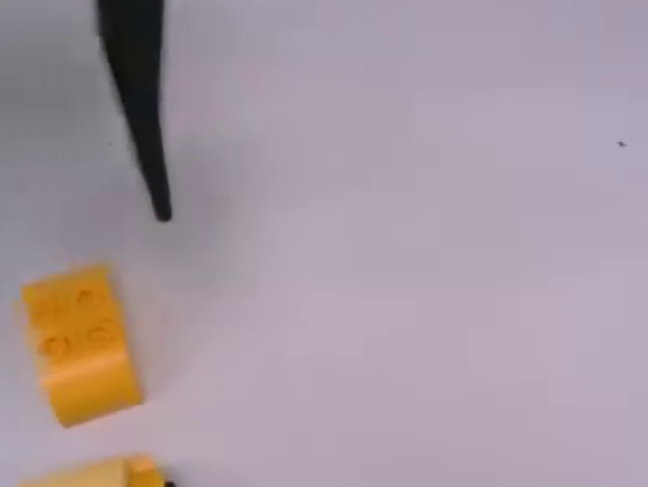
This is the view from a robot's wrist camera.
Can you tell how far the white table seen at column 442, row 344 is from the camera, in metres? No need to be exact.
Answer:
Estimated at 0.27 m.
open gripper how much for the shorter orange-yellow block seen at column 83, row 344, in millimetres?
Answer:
I'd put it at 33 mm.
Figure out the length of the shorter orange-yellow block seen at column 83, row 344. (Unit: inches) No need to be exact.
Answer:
2 in, roughly.
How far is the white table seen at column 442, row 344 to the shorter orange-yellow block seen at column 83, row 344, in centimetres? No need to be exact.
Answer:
It comes to 14 cm.
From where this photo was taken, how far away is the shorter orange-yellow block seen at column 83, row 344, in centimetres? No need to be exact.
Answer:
24 cm.
